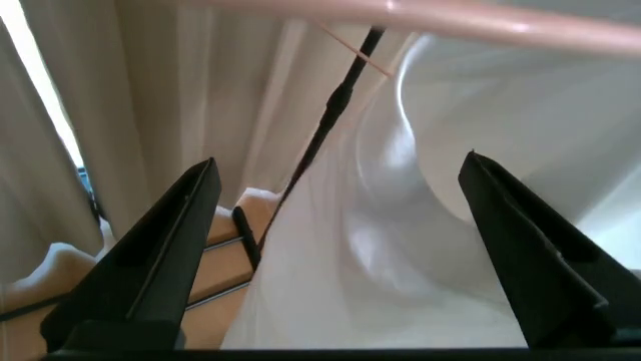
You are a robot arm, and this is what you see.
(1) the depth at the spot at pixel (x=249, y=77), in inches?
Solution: 27.5 inches
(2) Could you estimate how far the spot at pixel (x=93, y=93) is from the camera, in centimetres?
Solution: 58.7 centimetres
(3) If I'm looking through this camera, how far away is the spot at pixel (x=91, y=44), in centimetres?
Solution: 51.6 centimetres
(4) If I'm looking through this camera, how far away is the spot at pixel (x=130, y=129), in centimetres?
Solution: 69.9 centimetres
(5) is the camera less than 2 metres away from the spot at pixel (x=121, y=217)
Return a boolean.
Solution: true
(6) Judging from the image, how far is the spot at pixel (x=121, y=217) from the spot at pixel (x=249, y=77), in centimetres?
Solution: 58.1 centimetres
